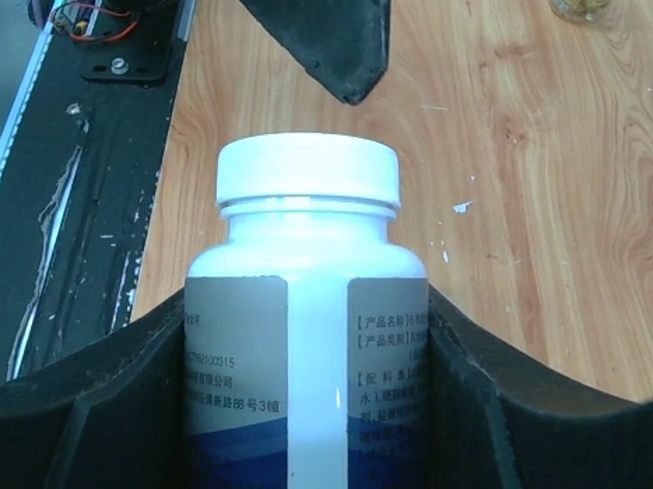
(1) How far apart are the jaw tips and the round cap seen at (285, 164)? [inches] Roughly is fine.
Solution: 2 in
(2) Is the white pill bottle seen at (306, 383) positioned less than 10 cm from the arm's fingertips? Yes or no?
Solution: yes
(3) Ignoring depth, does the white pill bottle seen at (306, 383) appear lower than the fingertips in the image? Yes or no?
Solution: yes
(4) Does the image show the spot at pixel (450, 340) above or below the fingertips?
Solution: below
